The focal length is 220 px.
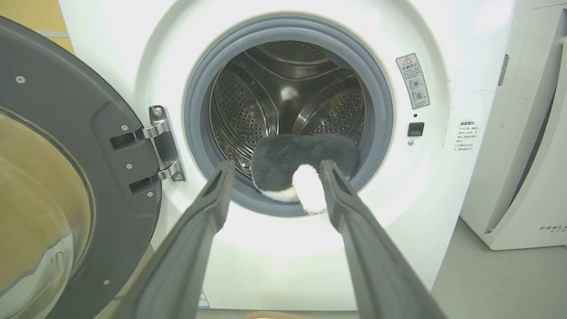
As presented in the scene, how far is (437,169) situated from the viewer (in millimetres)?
341

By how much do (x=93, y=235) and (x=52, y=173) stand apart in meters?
0.112

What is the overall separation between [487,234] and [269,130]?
0.766 m

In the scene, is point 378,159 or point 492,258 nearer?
point 378,159

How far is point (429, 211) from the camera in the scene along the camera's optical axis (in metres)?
0.374

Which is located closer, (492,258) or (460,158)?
(460,158)

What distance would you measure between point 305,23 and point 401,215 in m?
0.352

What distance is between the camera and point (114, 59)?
30.9 cm

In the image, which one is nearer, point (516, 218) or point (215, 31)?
point (215, 31)

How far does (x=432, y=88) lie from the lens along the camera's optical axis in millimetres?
309

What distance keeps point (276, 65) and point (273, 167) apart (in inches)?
7.46

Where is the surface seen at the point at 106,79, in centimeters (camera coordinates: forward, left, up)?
(32.2, 26.6, 11.4)

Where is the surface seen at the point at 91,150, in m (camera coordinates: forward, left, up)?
(0.284, 0.255, 0.005)

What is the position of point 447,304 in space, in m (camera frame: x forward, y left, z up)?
(0.527, -0.427, -0.384)

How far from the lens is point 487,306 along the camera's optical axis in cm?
50.9

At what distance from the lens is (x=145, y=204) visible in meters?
0.346

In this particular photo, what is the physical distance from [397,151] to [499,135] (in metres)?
0.484

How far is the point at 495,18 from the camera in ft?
0.831

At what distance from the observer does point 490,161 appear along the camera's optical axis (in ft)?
2.049

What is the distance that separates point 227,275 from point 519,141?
0.799 metres

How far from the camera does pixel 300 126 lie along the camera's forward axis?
436 mm
